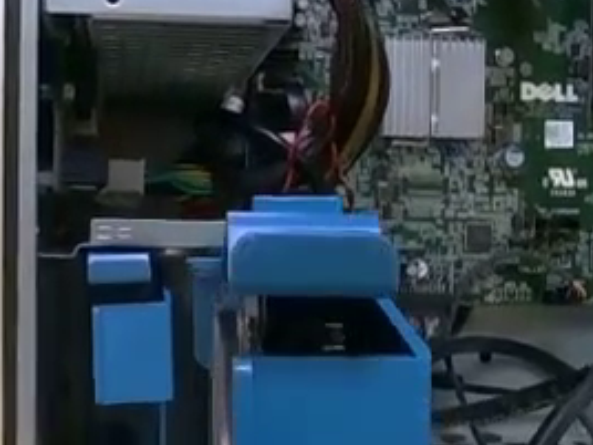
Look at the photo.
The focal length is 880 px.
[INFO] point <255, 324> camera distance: 0.101 metres
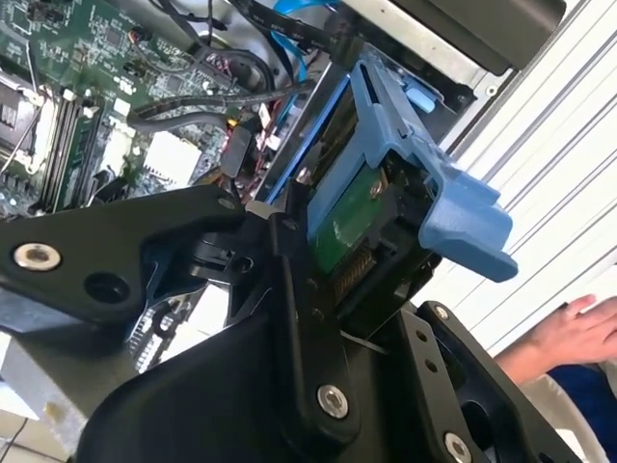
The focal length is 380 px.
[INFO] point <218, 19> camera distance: 0.312 metres
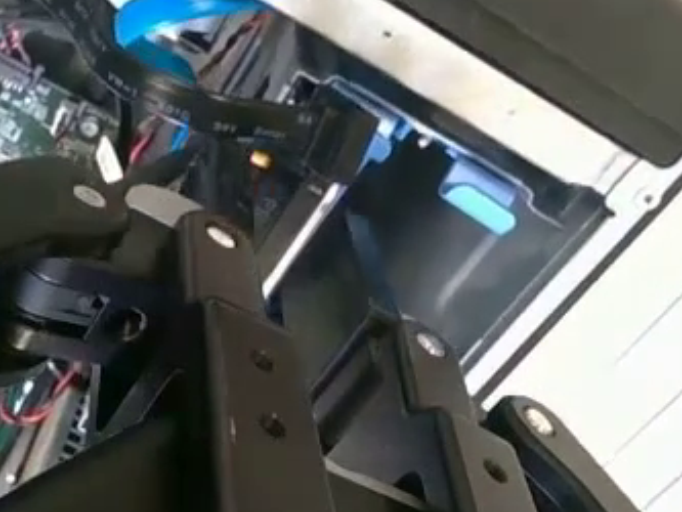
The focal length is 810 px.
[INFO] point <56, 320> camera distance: 0.107 metres
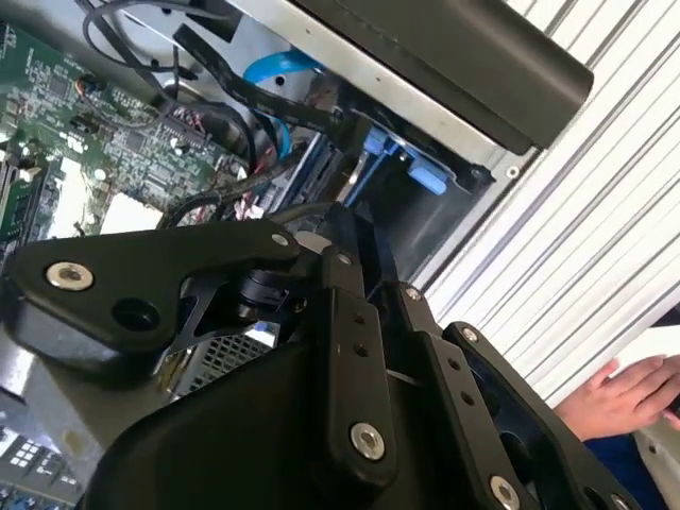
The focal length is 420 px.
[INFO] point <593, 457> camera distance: 0.091 metres
